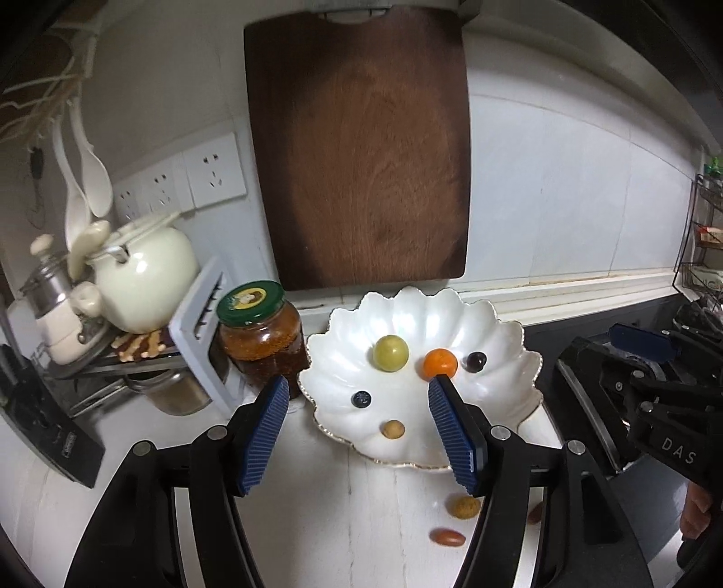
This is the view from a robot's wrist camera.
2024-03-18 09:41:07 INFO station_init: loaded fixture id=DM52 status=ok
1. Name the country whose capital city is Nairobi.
Kenya
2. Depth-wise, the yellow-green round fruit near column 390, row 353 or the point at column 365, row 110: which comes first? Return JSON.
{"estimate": "point at column 365, row 110"}
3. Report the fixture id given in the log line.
DM52
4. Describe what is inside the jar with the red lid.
The jar's lid is green, not red, and it holds a dark reddish-brown food.
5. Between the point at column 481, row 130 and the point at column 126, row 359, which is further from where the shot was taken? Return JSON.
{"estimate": "point at column 481, row 130"}
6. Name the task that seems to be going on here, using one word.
Sorting
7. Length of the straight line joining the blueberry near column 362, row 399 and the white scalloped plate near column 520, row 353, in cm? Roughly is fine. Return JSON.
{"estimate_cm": 21}
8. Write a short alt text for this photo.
A gripper reaches toward a scalloped white dish holding small round fruits on a kitchen counter.
